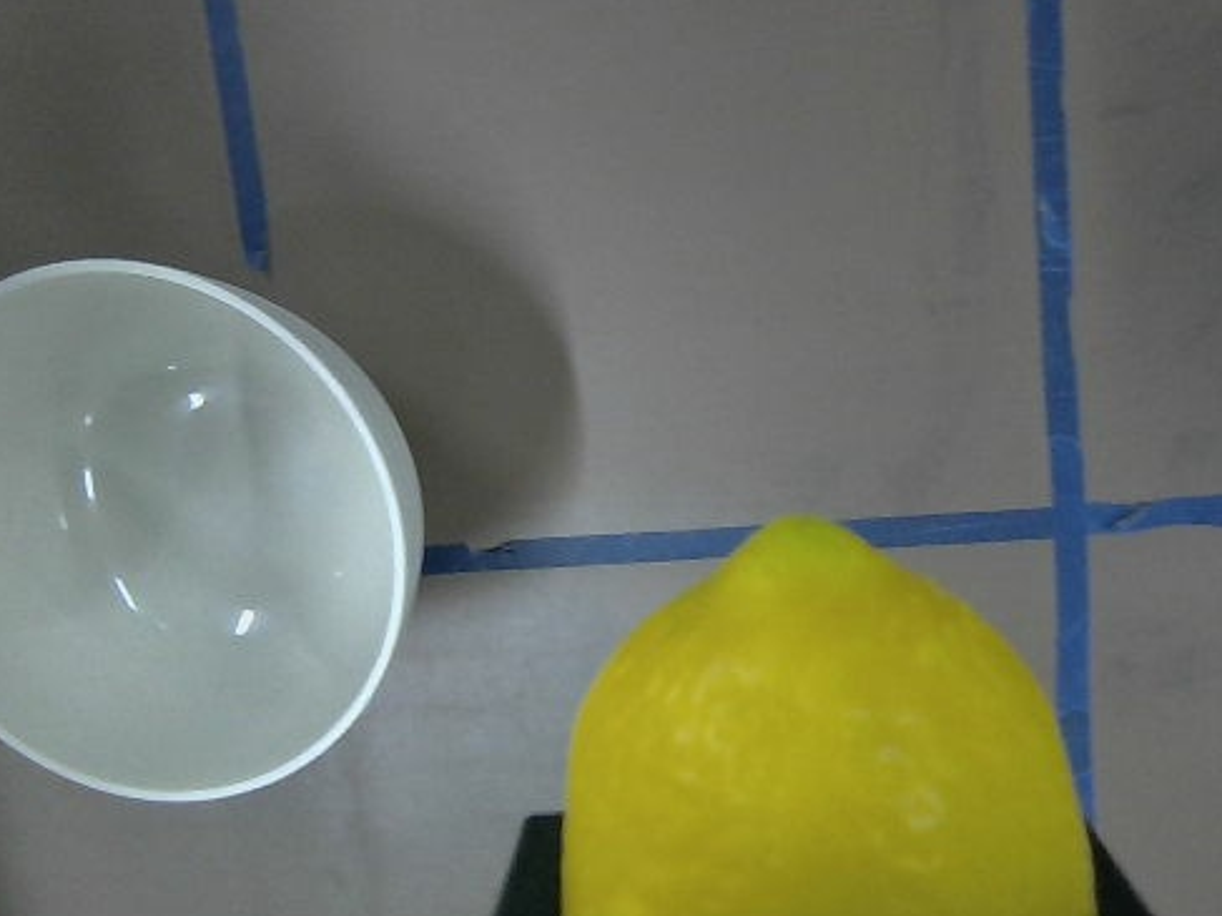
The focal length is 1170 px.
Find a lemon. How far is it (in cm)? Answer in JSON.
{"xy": [829, 841], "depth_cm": 10.7}
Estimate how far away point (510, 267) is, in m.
0.36
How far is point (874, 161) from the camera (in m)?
0.34
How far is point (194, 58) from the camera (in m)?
0.35
